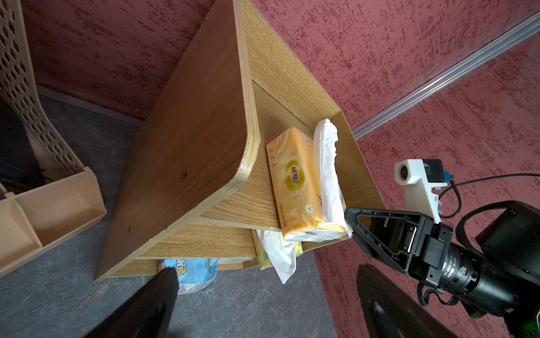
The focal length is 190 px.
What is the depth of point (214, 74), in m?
0.180
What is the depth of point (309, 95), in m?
0.385
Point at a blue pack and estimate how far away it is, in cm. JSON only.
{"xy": [195, 271], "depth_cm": 38.0}
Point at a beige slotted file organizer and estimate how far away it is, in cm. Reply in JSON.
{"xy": [45, 215], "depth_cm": 29.7}
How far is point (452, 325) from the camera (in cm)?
56.5
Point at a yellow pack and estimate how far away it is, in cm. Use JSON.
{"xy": [291, 160], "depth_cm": 23.6}
